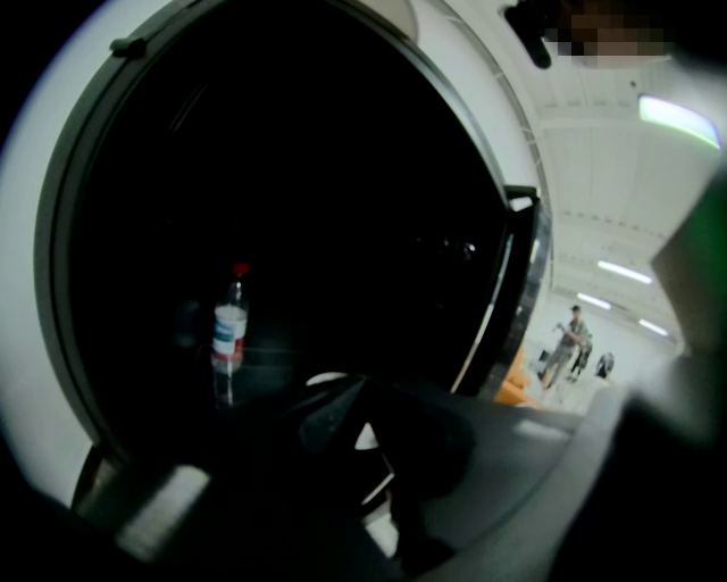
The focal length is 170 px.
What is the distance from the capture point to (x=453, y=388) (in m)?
0.208

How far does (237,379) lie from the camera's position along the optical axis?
0.981 ft

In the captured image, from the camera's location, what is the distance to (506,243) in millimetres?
187

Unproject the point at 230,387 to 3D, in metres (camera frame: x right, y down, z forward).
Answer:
(-0.288, 0.206, 0.282)

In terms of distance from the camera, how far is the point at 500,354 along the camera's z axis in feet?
0.553

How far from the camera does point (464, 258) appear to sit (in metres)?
0.203

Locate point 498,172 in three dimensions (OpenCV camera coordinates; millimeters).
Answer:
(147, -131, 138)

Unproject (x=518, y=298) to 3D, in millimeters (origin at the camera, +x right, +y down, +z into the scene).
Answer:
(181, 9, 163)

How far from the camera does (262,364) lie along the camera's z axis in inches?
13.38

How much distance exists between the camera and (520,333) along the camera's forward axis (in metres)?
0.168

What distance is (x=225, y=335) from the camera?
248mm

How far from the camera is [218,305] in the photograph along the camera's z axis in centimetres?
24.7
